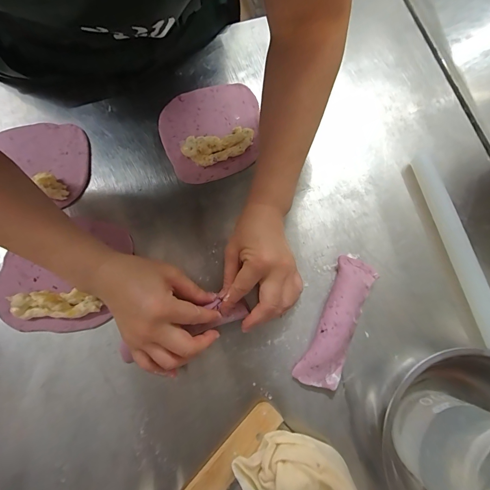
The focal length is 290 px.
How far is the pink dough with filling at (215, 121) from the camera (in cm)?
40.9
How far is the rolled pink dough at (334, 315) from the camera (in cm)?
34.1
